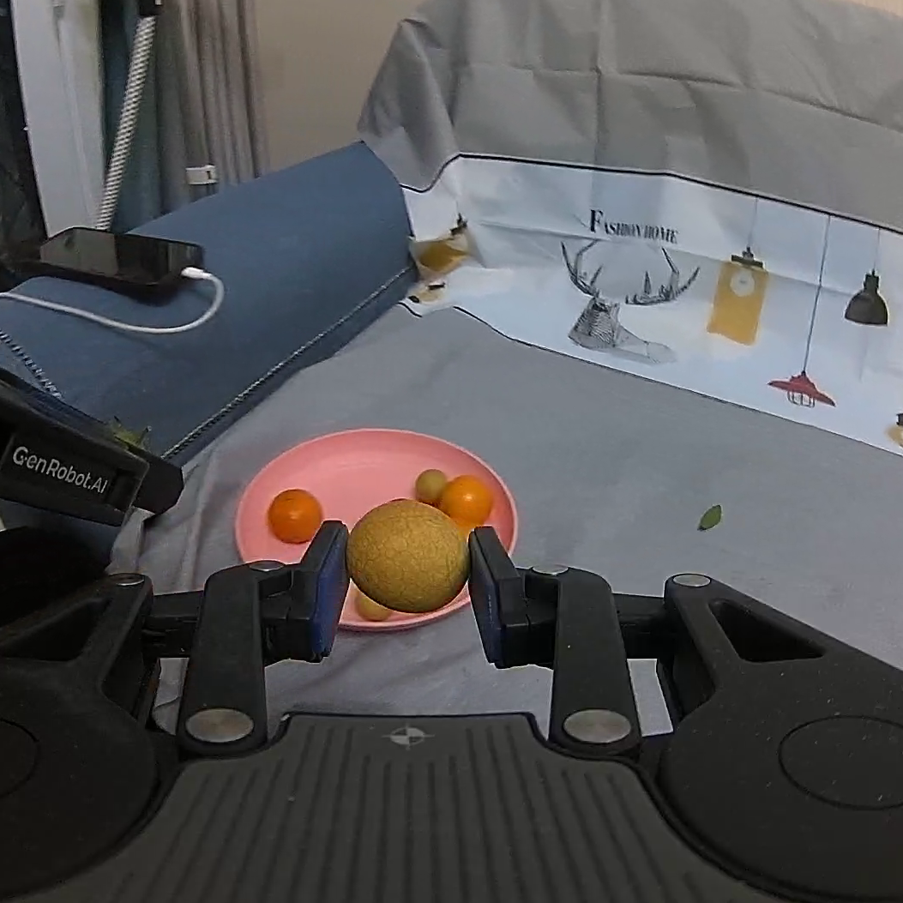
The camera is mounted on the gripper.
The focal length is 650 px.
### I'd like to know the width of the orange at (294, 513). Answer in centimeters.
around 3.9 cm

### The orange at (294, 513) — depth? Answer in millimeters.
around 442 mm

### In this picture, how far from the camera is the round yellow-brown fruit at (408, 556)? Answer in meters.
around 0.131 m

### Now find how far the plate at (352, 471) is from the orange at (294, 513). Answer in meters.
around 0.081 m

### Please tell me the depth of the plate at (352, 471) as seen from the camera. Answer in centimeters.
around 51.3 cm

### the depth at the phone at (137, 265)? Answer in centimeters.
around 47.4 cm

